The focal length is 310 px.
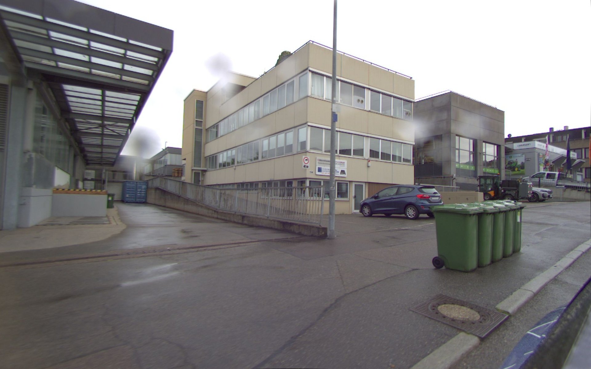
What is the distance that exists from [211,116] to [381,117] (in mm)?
20347

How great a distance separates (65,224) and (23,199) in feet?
4.54

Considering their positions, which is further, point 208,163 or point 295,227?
point 208,163

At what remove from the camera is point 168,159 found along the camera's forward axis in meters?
51.8

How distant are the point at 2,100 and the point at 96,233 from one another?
473cm

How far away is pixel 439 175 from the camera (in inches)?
1069

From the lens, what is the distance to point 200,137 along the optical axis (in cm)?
3617

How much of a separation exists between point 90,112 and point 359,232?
14136mm

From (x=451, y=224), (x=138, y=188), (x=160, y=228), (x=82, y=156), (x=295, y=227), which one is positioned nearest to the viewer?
(x=451, y=224)

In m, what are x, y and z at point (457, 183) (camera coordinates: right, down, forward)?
(14.35, 0.24, 26.40)

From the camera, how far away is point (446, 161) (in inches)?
1051

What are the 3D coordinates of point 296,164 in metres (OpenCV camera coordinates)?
(0.34, -0.95, 19.02)

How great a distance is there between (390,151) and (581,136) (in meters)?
51.8

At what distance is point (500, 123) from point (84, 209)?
35.5 metres

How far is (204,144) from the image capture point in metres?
36.3

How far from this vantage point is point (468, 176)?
27.5 meters

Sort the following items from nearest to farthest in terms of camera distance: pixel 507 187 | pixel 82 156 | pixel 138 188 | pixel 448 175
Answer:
1. pixel 507 187
2. pixel 448 175
3. pixel 82 156
4. pixel 138 188

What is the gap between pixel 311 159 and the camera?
18.3 metres

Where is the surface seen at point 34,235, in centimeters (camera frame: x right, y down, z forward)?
(-667, 136, 791)

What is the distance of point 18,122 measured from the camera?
875 centimetres

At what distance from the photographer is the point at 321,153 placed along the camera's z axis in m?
18.7

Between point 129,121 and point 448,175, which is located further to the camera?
point 448,175

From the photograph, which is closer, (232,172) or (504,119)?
(232,172)
